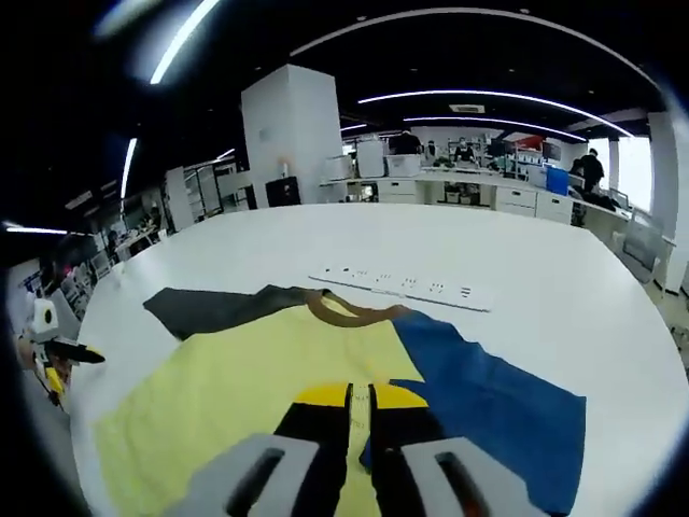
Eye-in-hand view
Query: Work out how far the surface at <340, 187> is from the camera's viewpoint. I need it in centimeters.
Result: about 273.3 centimeters
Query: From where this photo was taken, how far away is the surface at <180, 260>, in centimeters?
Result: about 62.0 centimeters
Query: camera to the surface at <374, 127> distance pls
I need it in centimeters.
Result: about 499.5 centimeters
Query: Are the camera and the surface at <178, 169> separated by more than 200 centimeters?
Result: yes
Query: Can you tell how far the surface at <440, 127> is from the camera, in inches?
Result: about 182.1 inches
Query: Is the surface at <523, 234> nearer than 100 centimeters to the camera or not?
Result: yes
